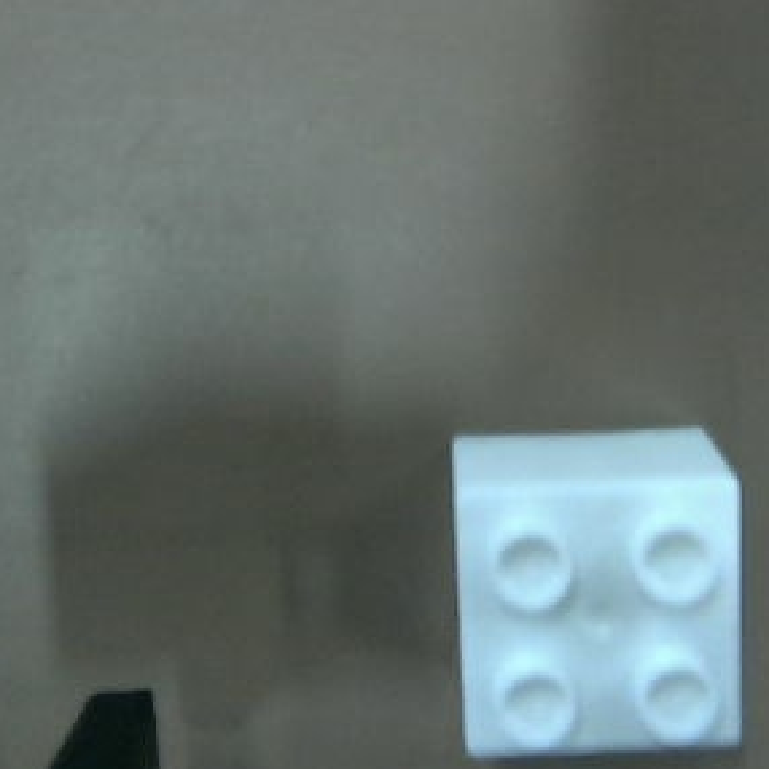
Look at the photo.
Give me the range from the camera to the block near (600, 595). 14.9 cm
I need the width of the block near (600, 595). 3.3 cm
